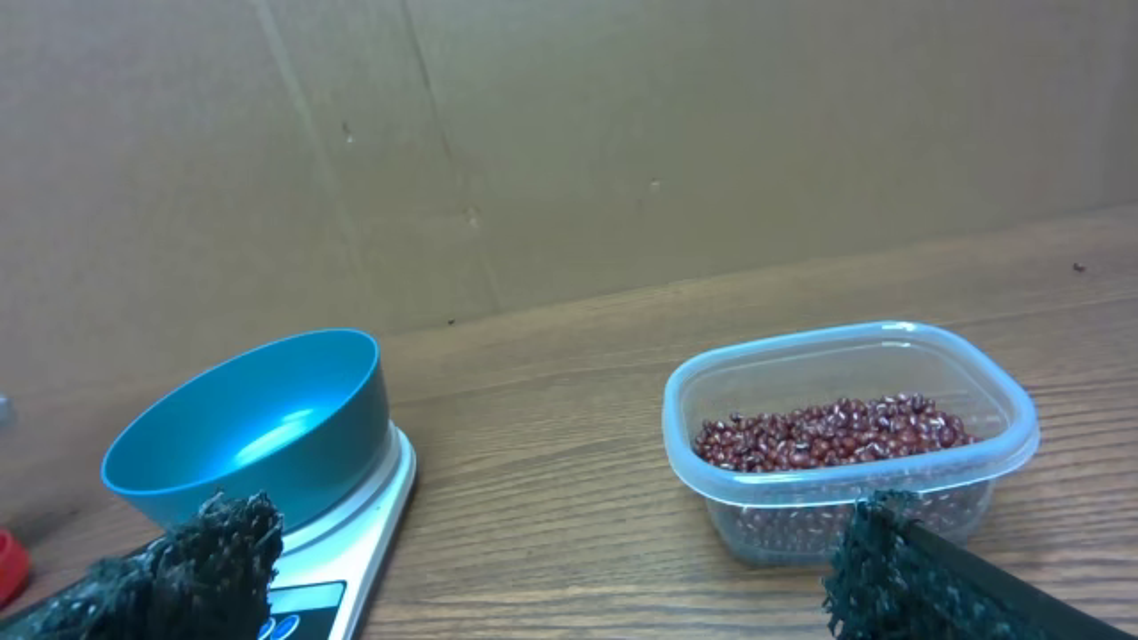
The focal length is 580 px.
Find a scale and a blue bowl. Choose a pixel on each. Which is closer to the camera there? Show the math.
Scale: at (333, 553), depth ≈ 33.7 cm
Blue bowl: at (271, 425), depth ≈ 43.2 cm
Comparison: 33.7 < 43.2
Answer: scale
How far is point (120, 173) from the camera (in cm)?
61.4
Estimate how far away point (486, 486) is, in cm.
39.4
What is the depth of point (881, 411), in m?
0.31
